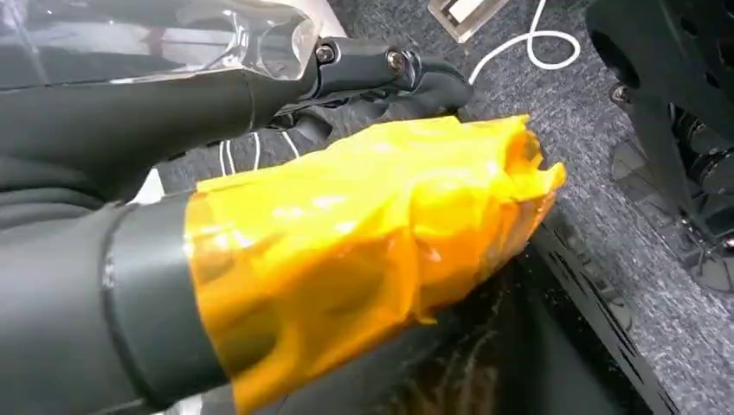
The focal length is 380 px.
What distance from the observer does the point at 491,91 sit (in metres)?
0.55

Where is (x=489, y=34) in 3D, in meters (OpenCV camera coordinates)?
(0.180, -0.257, 0.546)

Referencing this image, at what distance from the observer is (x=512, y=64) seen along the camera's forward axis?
533 millimetres

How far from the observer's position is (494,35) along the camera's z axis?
0.54 m

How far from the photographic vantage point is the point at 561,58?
19.70 inches

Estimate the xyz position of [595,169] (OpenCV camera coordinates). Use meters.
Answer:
(0.295, -0.052, 0.479)

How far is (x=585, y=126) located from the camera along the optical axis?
48.8cm

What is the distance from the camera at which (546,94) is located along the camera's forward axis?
0.51 m

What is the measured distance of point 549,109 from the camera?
0.51m

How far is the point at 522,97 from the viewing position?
528mm

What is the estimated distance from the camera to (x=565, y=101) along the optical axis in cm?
50.1
